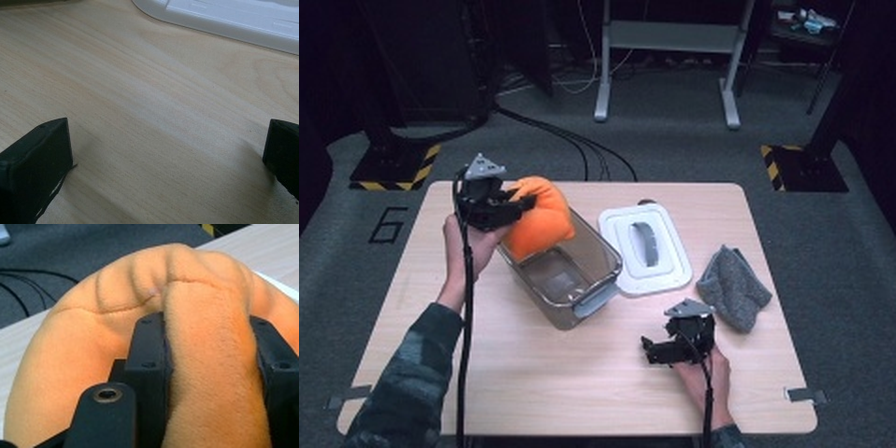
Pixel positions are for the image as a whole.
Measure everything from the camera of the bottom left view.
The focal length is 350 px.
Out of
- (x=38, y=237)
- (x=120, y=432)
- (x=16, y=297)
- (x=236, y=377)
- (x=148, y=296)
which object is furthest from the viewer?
(x=38, y=237)

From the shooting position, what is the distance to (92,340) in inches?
4.73

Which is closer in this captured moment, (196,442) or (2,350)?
(196,442)

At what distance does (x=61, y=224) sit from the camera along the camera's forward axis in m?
1.728

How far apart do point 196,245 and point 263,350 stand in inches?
62.63

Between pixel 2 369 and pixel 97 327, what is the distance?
298 mm

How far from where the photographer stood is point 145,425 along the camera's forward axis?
8.0 cm

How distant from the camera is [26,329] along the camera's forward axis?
0.423 metres

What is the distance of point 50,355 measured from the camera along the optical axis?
114mm

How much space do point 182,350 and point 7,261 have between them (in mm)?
1621

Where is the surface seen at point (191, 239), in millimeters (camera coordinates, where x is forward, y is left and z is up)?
(1637, -205, 466)

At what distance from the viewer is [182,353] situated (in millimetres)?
88

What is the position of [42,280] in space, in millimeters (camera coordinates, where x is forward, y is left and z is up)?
(1457, 442, 232)

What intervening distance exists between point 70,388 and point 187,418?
3.9cm

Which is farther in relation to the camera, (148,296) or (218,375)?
(148,296)

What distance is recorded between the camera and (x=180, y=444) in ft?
0.251

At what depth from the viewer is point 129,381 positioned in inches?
3.09
